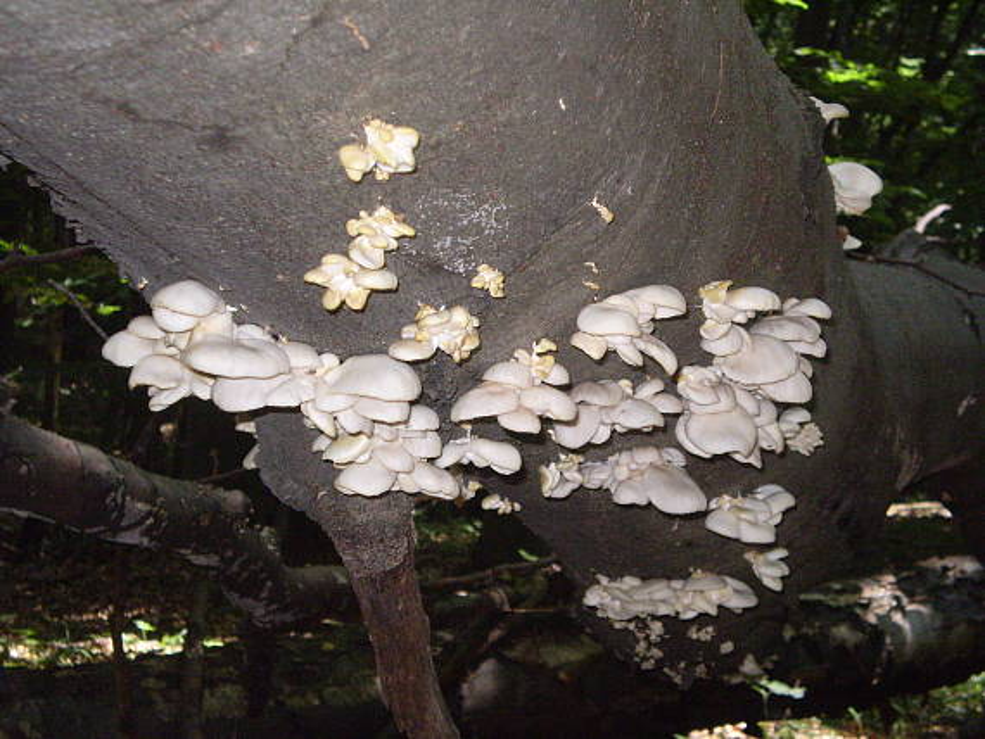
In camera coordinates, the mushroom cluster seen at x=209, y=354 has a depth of ninety-six centimetres.
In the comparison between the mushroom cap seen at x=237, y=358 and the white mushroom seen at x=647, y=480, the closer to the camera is the mushroom cap.
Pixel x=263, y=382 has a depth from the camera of ninety-nine centimetres.
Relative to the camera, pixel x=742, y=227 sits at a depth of one hundred six centimetres.
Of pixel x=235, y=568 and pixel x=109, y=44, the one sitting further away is pixel x=235, y=568.
